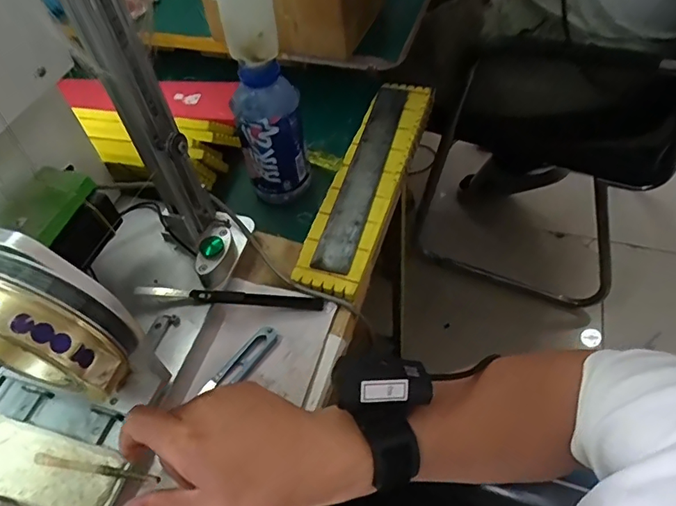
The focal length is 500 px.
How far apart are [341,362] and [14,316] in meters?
0.205

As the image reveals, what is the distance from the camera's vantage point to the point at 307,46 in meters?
0.605

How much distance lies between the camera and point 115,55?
0.369 metres

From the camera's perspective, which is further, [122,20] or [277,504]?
[122,20]

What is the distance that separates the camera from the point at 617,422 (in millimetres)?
331

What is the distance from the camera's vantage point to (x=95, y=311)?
11.78 inches

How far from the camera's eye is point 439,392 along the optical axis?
0.373 m

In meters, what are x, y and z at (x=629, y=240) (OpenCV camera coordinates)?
(0.726, -0.032, 1.240)

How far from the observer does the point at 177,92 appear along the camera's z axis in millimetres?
697

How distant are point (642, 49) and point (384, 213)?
54.0cm

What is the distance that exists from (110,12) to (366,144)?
0.323 m

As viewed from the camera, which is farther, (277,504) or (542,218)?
(542,218)

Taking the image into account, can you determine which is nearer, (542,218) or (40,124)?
(40,124)

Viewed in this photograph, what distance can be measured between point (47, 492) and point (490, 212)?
123.5cm

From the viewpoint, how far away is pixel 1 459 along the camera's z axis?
1.302 ft

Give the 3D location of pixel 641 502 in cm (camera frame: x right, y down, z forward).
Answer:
(15.9, 13.1, 26.1)

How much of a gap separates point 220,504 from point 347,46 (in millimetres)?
490

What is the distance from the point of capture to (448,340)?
111.3 cm

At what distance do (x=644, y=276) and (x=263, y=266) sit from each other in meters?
1.212

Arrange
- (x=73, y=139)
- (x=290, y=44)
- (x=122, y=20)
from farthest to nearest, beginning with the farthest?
(x=290, y=44)
(x=73, y=139)
(x=122, y=20)

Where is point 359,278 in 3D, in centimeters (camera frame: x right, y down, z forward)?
(2.1, 2.5, 49.0)

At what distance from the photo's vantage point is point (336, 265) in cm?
49.9

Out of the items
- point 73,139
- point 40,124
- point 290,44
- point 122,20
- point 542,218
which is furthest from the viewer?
point 542,218
